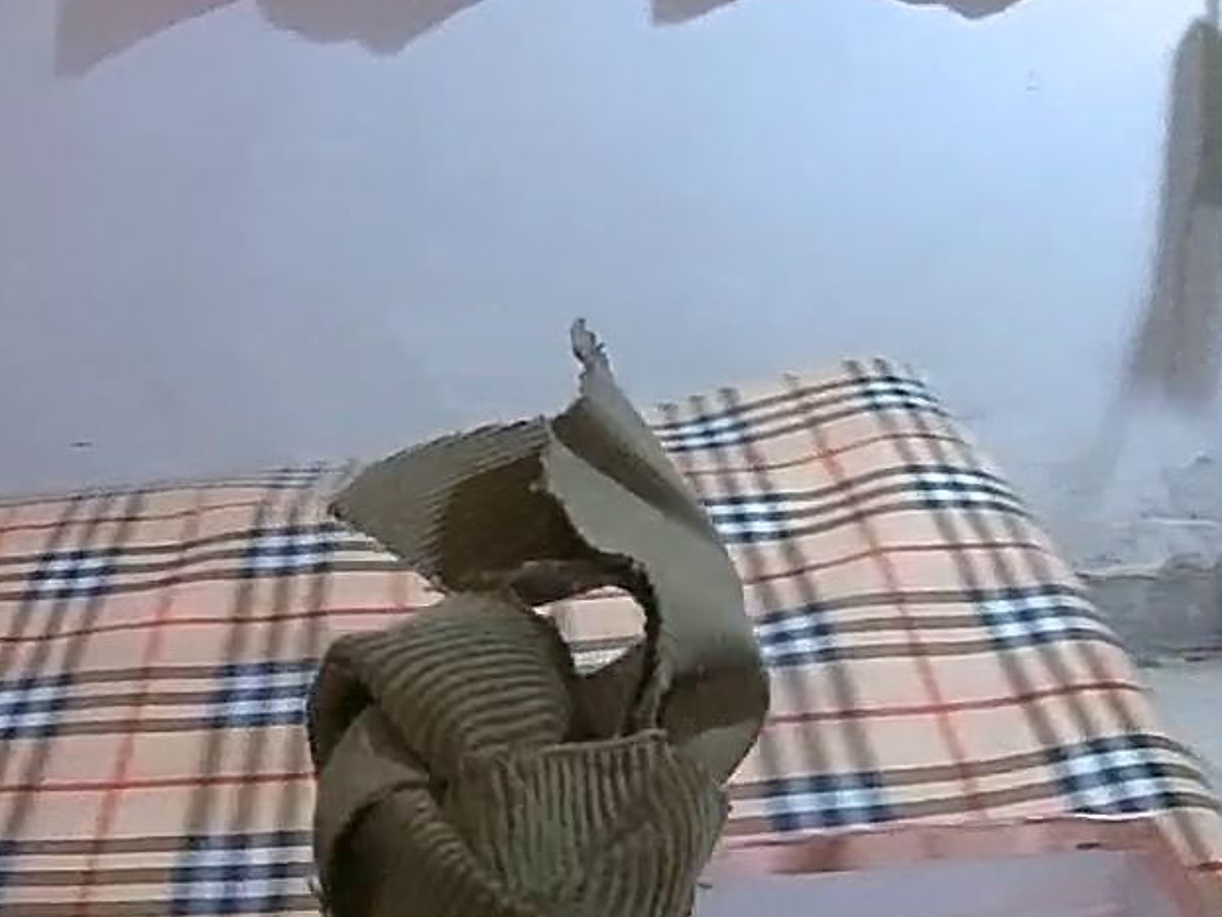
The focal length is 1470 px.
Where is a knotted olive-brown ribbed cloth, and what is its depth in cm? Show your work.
Location: (512, 831)
Edges: (315, 851), (709, 851)
Apparent size = 709 - 315 = 394 px
Physical size ~ 3.4 cm
Depth = focal length * physical size / apparent size = 1470 * 3.4 / 394 = 12.7 cm
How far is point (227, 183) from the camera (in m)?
1.055
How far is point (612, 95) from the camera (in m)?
1.021
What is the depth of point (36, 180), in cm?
105.2
